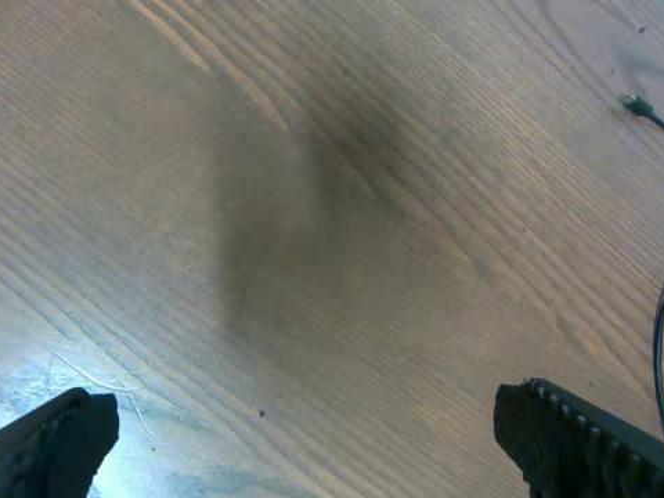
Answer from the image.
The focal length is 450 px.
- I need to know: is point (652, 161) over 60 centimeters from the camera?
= no
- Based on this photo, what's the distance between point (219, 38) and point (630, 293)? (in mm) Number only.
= 363
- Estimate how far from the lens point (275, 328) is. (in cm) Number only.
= 27.7
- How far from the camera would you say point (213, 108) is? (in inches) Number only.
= 11.2
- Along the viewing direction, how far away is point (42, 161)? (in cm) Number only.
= 24.8
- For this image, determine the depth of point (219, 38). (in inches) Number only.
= 11.5
